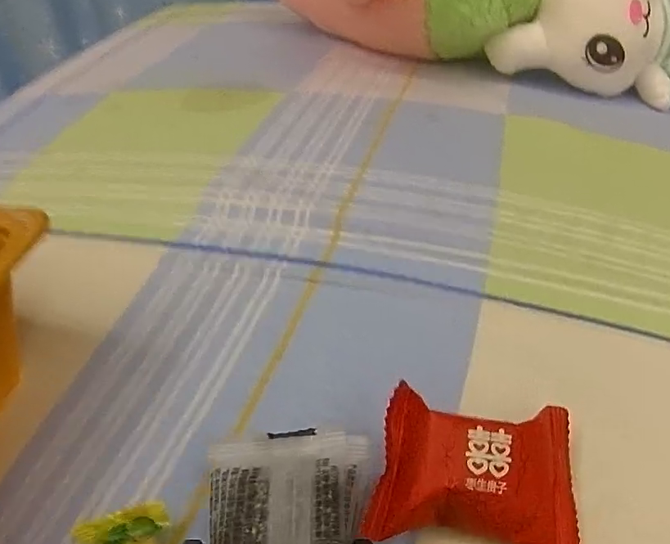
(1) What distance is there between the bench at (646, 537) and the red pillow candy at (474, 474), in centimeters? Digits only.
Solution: 6.7
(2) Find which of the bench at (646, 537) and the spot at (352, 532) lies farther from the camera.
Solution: bench at (646, 537)
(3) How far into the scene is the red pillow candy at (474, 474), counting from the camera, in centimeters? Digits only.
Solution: 15.9
